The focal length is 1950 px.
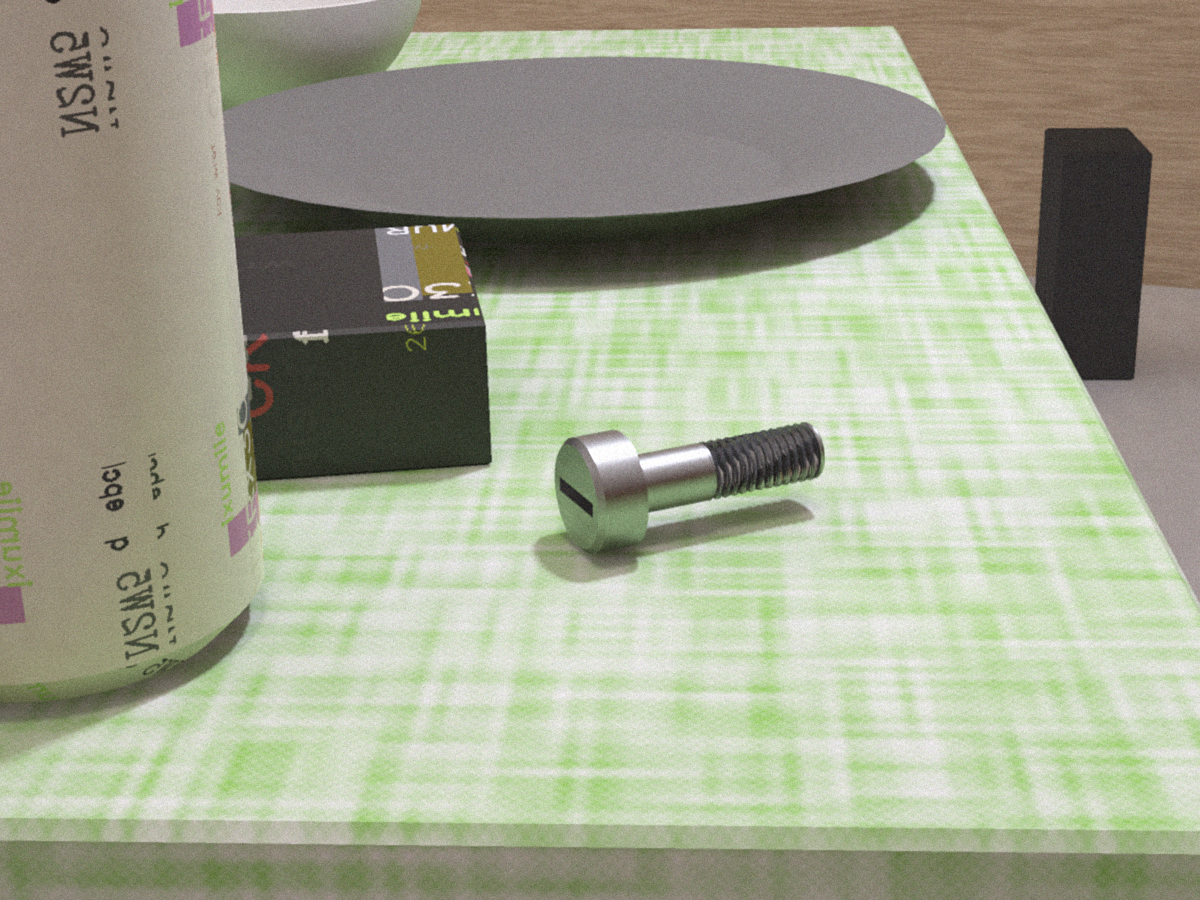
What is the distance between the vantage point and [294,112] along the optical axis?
22.72 inches

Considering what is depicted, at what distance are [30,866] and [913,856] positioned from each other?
10.9cm

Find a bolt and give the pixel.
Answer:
(643, 484)

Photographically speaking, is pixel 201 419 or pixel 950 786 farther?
pixel 201 419

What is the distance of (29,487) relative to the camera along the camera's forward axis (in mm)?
254

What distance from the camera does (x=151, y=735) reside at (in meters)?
0.262

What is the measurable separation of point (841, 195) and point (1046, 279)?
236.5cm

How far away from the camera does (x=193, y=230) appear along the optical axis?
26.0cm

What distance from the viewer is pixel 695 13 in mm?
3338

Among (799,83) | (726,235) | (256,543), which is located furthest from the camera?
(799,83)

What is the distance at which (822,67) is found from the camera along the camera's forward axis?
70.5 centimetres

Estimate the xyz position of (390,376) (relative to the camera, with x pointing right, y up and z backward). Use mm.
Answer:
(-37, 13, -342)

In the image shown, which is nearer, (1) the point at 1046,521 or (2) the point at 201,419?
(2) the point at 201,419

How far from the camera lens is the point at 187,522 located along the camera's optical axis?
0.269 metres

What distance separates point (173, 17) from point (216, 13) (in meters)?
0.358

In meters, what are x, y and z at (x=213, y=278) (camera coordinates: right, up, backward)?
(-0.053, 0.023, -0.266)

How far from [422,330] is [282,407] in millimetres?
28

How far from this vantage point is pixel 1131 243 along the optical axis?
272.1 cm
